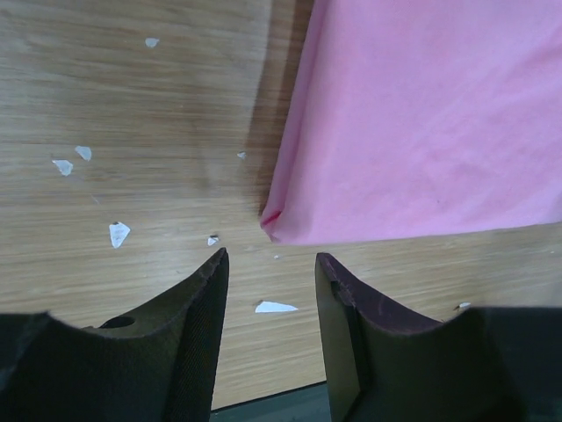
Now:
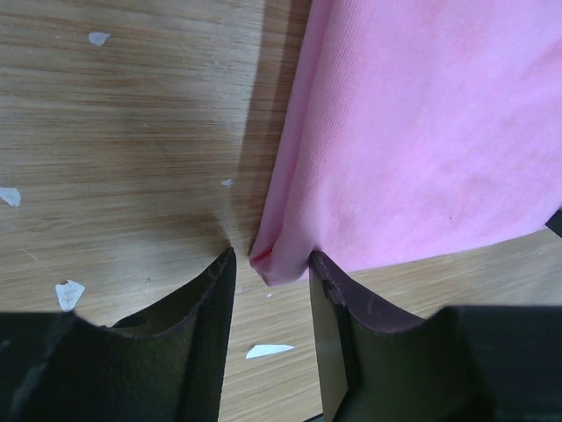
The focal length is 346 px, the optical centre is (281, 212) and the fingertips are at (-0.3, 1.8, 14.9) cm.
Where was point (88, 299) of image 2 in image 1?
[131, 239]
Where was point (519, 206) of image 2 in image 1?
[510, 196]
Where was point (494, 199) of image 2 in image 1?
[483, 187]
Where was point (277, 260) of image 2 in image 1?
[282, 227]
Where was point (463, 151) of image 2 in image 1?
[449, 142]
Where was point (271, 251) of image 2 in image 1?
[278, 217]
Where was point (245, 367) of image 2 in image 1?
[254, 320]
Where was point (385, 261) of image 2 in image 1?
[377, 236]
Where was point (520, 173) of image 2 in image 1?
[510, 165]
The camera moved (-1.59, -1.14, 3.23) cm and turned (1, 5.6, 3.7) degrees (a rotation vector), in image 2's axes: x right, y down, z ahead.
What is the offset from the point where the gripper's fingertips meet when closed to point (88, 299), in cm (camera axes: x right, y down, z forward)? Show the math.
In image 1: (131, 239)
Lens distortion: small
Without the rotation = (131, 239) rotated by (-1, -5.6, -3.7) degrees = (91, 258)
Disparity in y = 258 − 299 = -41 px
Pixels from centre = 258 − 212 = 46 px
Depth = (focal length × move down − pixels from centre × move ahead) / disparity = (346 × (-1.14) − 46 × 3.23) / (-41) = (-394.44 − 148.58) / (-41) = -543.02 / (-41) = 13.2 cm
Right of the camera = (x − centre x) × depth / focal length = (88 − 281) × 13.2 / 346 = -7.4 cm
Down from the camera = (y − centre y) × depth / focal length = (299 − 212) × 13.2 / 346 = 3.3 cm
Offset = (right, down, depth) − fingertips = (-7.4, 3.3, 13.2) − (-0.3, 1.8, 14.9) = (-7.1, 1.5, -1.7) cm
Would the fingertips close on that exact spot? no
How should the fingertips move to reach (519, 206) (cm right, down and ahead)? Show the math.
In image 1: (510, 196)
Lens distortion: small
Without the rotation = (510, 196) rotated by (-1, -5.6, -3.7) degrees = (463, 190)
Disparity in x = 463 − 519 = -56 px
Pixels from centre = 463 − 281 = 182 px
Depth = (focal length × move right − pixels from centre × move ahead) / disparity = (346 × (-1.59) − 182 × 3.23) / (-56) = (-550.14 − 587.86) / (-56) = -1138 / (-56) = 20.3 cm
Right of the camera ≈ 14.1 cm
Down from the camera ≈ -0.4 cm
Offset = (right, down, depth) − fingertips = (14.1, -0.4, 20.3) − (-0.3, 1.8, 14.9) = (14.4, -2.2, 5.4) cm
Would the fingertips close on that exact spot? no
